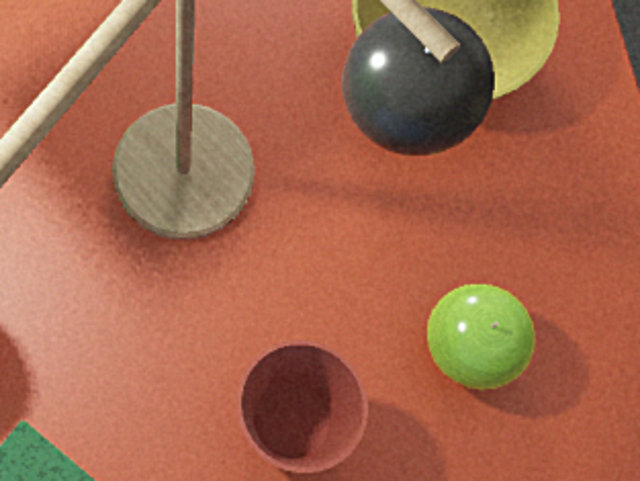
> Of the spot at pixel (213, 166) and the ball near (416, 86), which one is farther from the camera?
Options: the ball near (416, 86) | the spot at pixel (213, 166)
the spot at pixel (213, 166)
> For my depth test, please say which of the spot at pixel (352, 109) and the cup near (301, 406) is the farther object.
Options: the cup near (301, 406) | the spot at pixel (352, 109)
the cup near (301, 406)
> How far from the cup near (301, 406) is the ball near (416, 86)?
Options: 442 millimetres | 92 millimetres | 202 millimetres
442 millimetres
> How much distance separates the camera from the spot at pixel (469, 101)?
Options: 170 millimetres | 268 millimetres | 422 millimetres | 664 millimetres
422 millimetres
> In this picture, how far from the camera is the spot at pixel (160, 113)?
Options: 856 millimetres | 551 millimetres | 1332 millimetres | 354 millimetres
856 millimetres
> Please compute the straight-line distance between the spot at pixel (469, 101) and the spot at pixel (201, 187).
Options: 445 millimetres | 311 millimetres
445 millimetres
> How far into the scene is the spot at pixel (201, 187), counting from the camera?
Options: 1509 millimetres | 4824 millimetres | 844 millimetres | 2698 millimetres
844 millimetres
